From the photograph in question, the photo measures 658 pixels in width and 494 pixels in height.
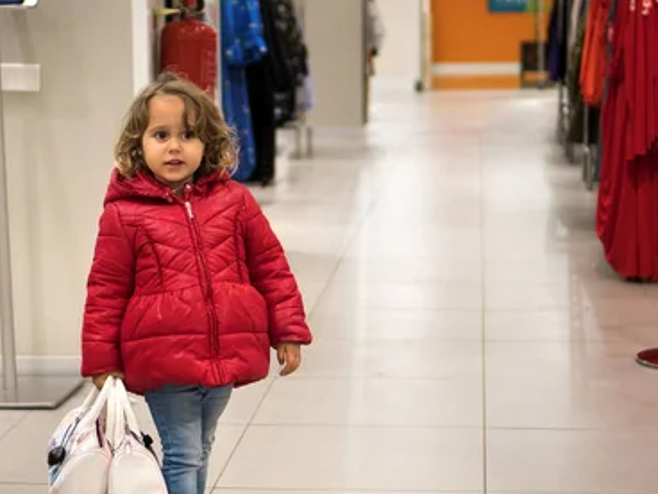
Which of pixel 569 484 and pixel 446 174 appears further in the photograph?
pixel 446 174

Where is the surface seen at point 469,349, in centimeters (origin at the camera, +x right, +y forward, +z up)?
(50, 557, -37)

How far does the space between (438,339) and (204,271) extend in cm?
270

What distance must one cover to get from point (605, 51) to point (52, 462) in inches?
214

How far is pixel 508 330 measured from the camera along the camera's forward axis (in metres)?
5.87

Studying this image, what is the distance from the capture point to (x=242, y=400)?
191 inches

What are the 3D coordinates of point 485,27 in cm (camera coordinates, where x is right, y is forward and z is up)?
(252, 2525, 353)

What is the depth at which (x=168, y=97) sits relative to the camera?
10.3 feet

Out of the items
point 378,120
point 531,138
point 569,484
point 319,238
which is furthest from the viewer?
point 378,120

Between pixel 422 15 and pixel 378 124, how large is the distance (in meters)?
7.65

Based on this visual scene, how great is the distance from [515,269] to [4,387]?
3.03 meters

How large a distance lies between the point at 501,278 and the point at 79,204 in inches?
98.8

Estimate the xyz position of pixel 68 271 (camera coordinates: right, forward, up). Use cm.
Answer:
(-85, 509, -8)

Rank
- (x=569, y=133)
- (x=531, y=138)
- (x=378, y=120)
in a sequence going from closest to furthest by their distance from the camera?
(x=569, y=133), (x=531, y=138), (x=378, y=120)

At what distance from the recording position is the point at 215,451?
4276 millimetres

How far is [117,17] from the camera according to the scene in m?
4.96

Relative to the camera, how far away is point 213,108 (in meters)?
3.24

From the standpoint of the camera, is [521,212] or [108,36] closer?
[108,36]

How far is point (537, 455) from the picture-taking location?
4.21 meters

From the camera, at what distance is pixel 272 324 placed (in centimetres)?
323

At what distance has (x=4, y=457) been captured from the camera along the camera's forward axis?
168 inches

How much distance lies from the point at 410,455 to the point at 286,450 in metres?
0.34

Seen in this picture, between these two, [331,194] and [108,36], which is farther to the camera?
[331,194]
